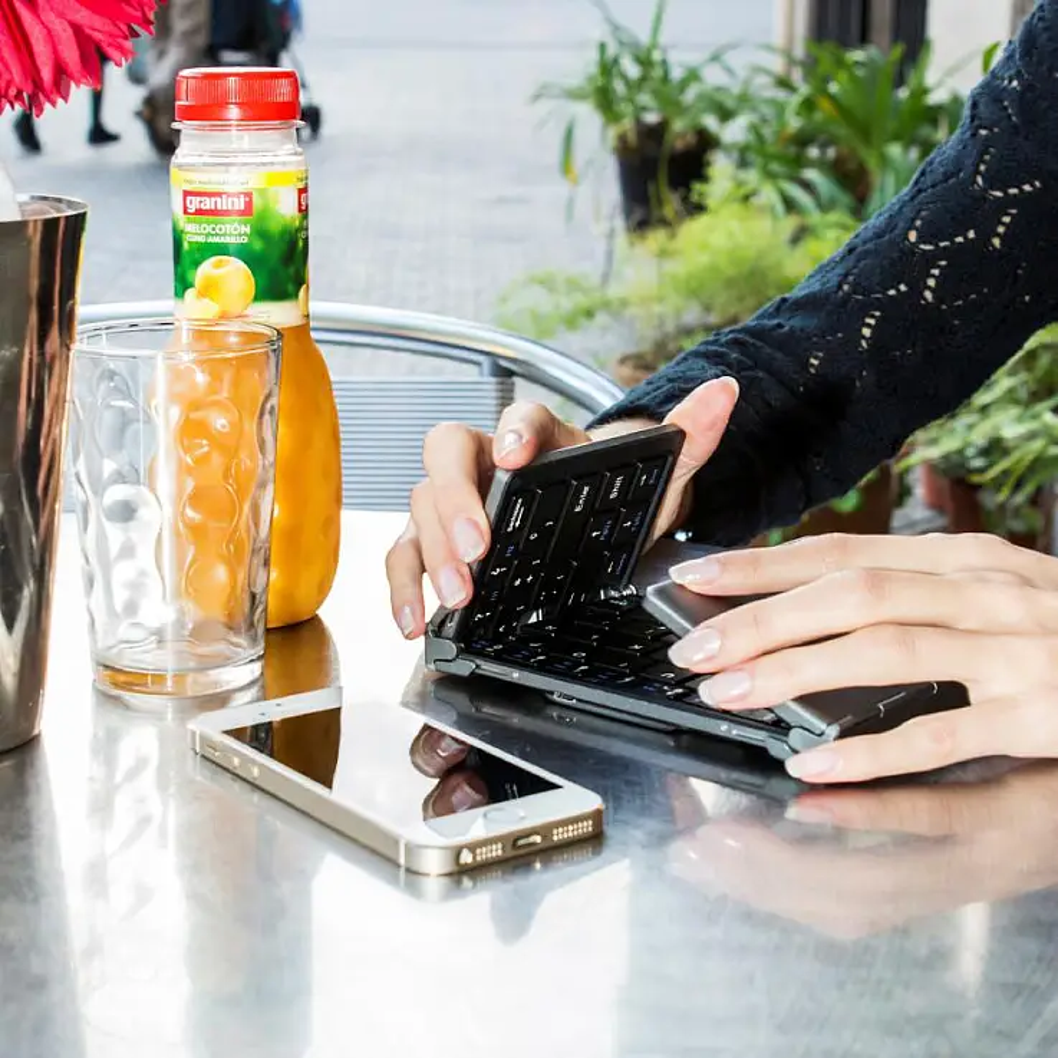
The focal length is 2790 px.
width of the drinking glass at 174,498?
about 5.5 centimetres
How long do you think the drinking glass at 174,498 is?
about 10.4 centimetres
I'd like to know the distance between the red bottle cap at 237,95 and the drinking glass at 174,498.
about 12.0 centimetres
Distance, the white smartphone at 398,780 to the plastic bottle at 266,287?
about 16.8 centimetres
